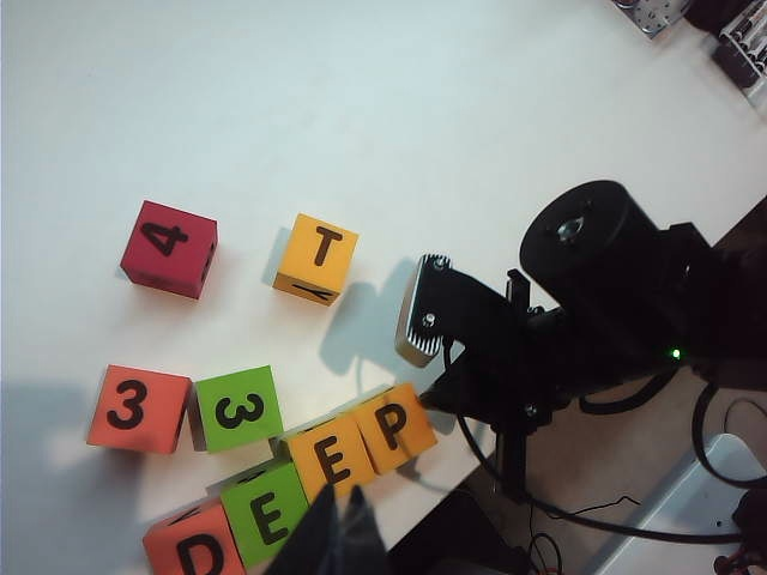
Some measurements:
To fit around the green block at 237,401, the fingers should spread 5.0 cm.
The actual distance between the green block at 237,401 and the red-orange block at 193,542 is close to 8.9 cm.
